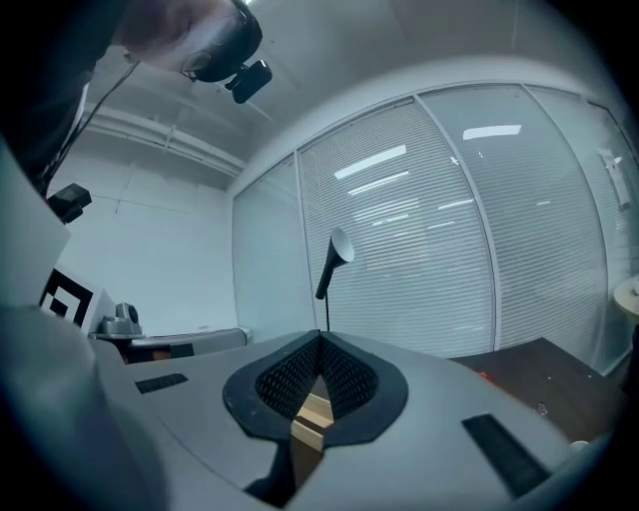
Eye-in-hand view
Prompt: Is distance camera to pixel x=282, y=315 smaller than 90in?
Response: yep

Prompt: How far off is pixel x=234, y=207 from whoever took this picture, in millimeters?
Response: about 1689mm

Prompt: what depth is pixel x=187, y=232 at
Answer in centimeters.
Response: about 133.3cm

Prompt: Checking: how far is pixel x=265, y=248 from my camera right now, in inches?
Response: about 51.6in

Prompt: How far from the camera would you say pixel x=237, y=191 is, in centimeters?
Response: about 164.3cm

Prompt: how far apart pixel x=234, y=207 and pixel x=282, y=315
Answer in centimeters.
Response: about 144.4cm

